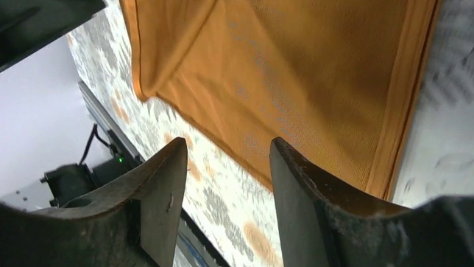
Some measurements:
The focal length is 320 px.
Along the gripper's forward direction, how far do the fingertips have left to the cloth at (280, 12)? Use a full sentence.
Counting only the direction the gripper points, the cloth at (280, 12) is ahead of the jaw tips by 4.6cm.
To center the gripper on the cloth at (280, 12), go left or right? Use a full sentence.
In this image, the cloth at (280, 12) sits on the gripper's right.
